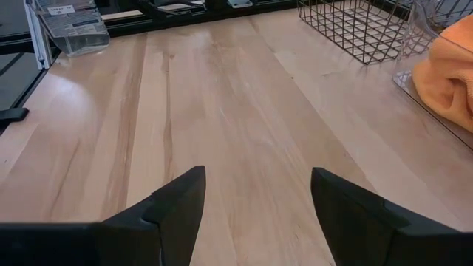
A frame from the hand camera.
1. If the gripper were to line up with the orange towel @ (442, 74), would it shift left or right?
right
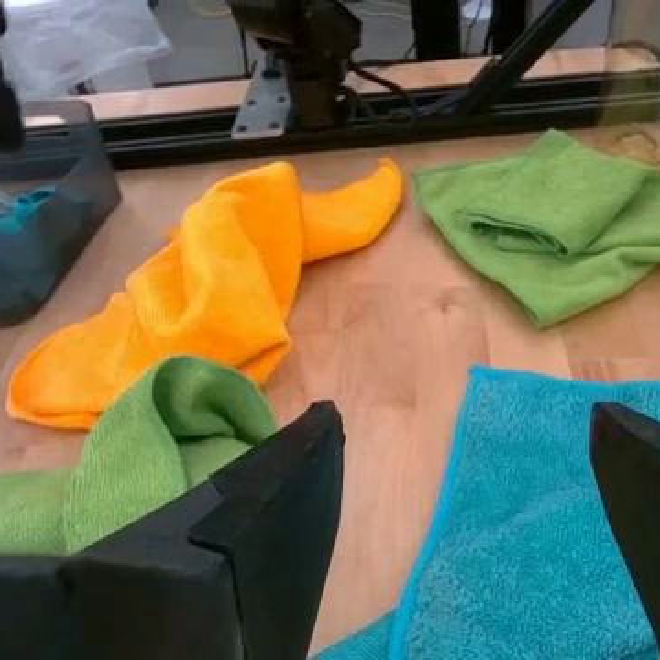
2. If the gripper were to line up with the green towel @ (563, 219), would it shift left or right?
right
